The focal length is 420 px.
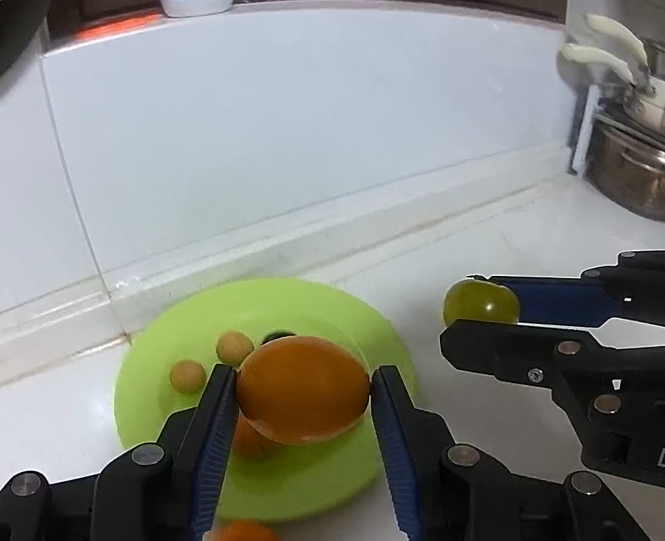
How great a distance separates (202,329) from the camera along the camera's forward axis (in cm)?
33.3

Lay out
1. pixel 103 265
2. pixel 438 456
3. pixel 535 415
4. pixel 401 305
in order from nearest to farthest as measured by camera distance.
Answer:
pixel 438 456
pixel 535 415
pixel 103 265
pixel 401 305

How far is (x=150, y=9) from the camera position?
269 mm

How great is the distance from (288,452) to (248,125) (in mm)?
246

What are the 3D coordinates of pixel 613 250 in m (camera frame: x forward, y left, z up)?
(0.462, -0.367, 0.025)

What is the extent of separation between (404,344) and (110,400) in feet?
0.768

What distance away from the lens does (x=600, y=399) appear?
84mm

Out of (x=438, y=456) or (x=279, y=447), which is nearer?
(x=438, y=456)

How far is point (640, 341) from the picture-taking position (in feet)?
1.105

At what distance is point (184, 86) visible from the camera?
0.893 ft

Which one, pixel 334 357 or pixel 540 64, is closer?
pixel 334 357

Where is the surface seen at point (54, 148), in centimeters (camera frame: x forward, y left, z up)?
(23.9, 19.3, 8.6)

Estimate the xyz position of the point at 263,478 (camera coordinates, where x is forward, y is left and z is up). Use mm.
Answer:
(236, 41, -129)

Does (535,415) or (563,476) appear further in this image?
(535,415)

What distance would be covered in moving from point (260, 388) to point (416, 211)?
39.4 cm

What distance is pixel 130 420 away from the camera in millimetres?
253

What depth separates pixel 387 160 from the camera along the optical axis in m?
0.422

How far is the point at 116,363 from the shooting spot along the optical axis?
12.44 inches

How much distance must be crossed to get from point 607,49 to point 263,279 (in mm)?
644

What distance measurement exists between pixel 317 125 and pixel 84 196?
0.667 ft

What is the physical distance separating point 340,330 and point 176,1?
0.287 m

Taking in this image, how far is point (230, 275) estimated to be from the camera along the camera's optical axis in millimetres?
371

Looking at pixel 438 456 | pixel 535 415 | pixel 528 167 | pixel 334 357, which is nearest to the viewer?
pixel 438 456
